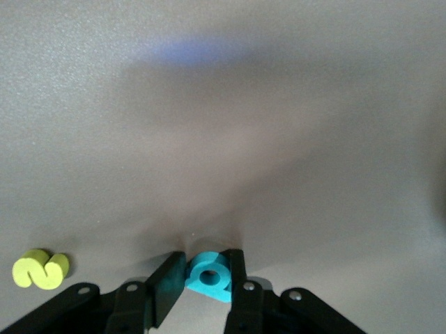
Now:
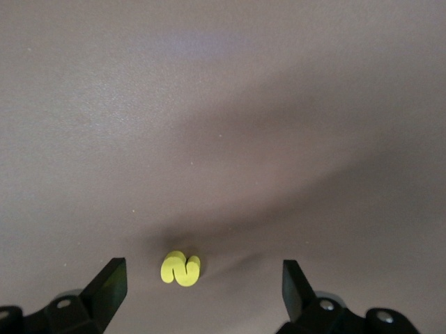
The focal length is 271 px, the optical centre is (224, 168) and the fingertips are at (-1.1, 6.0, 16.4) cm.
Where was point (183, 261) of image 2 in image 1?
[41, 262]
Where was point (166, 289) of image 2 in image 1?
[23, 293]
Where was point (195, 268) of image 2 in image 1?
[57, 270]
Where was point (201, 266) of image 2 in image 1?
[70, 265]
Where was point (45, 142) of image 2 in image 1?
out of view
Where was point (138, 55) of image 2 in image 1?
out of view
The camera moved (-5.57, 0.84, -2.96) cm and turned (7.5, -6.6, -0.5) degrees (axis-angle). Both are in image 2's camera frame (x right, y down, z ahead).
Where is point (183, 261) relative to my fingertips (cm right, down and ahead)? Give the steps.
Match in image 1: (41, 262)
Lens distortion: small
With the camera's turn undone = (41, 262) rotated by (-7.5, 6.6, 0.5) degrees = (74, 294)
Disparity in x = 74 - 183 = -109 px
Pixels from centre = 74 - 224 = -150 px
Depth = (focal length × move right - pixels from centre × move ahead) / disparity = (271 × (-5.57) - (-150) × (-2.96)) / (-109) = (-1509.47 - 444) / (-109) = -1953.47 / (-109) = 17.9 cm
Right of the camera = (x - centre x) × depth / focal length = (183 - 224) × 17.9 / 271 = -2.7 cm
Down from the camera = (y - centre y) × depth / focal length = (261 - 168) × 17.9 / 271 = 6.1 cm
From the fingertips = (right, down, depth) - fingertips = (-2.7, 6.1, 17.9) - (-1.1, 6.0, 16.4) = (-1.6, 0.1, 1.5) cm
Between the fingers? no
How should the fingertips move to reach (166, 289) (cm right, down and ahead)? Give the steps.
Match in image 1: (23, 293)
Lens distortion: small
With the camera's turn undone = (23, 293) rotated by (-7.5, 6.6, 0.5) degrees = (55, 325)
Disparity in x = 55 - 166 = -111 px
Pixels from centre = 55 - 224 = -169 px
Depth = (focal length × move right - pixels from centre × move ahead) / disparity = (271 × (-5.57) - (-169) × (-2.96)) / (-111) = (-1509.47 - 500.24) / (-111) = -2009.71 / (-111) = 18.1 cm
Right of the camera = (x - centre x) × depth / focal length = (166 - 224) × 18.1 / 271 = -3.9 cm
Down from the camera = (y - centre y) × depth / focal length = (289 - 168) × 18.1 / 271 = 8.1 cm
From the fingertips = (right, down, depth) - fingertips = (-3.9, 8.1, 18.1) - (-1.1, 6.0, 16.4) = (-2.8, 2.1, 1.7) cm
Between the fingers? no
